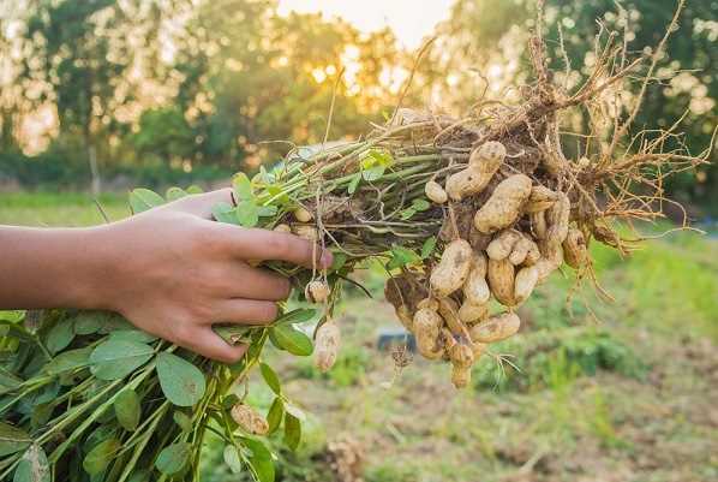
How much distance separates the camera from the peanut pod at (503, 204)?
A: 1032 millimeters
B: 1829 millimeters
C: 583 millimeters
C: 583 millimeters
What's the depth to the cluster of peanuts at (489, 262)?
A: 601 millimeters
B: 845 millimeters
A: 601 millimeters
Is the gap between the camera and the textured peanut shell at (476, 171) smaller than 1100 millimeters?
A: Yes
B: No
A: Yes
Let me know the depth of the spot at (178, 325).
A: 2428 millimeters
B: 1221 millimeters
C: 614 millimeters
C: 614 millimeters
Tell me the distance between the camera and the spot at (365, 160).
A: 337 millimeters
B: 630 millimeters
B: 630 millimeters
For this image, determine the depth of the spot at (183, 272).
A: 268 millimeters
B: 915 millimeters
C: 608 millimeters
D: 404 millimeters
C: 608 millimeters
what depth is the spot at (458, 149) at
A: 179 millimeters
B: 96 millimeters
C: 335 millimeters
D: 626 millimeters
D: 626 millimeters
